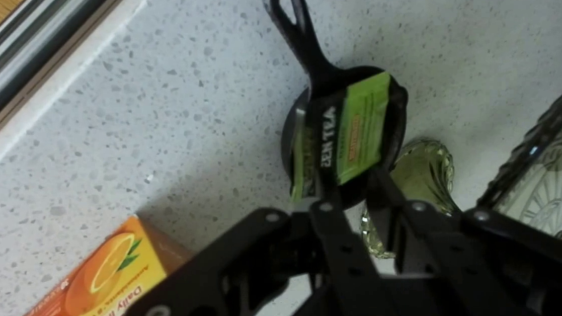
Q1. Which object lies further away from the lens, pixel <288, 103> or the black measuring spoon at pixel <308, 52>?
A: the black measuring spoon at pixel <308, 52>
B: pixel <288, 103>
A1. B

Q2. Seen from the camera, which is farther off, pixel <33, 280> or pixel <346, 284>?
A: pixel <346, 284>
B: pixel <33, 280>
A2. B

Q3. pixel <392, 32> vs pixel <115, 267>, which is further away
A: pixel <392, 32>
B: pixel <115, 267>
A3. A

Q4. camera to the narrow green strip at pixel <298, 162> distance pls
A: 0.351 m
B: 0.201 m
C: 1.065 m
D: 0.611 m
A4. B

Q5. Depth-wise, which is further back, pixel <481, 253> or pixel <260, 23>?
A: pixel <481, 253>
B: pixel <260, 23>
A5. B

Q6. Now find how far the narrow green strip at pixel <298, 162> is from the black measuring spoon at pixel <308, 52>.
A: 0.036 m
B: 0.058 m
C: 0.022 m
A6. B

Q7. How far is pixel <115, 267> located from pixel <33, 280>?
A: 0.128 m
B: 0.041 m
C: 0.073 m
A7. B

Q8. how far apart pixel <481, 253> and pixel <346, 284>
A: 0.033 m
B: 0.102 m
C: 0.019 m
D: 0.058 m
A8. D

